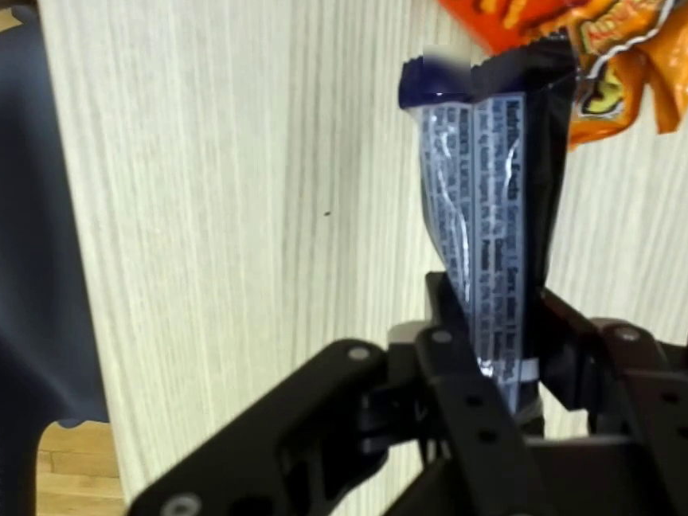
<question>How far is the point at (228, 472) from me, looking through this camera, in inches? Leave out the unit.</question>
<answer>3.5</answer>
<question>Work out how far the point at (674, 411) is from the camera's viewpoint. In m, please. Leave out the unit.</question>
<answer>0.090</answer>
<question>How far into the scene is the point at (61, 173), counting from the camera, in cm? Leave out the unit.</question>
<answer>55.6</answer>
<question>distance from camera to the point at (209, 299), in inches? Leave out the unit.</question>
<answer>11.3</answer>
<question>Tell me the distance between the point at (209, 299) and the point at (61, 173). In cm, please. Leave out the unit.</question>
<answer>34.6</answer>
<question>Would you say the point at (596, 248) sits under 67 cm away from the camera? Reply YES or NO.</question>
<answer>YES</answer>
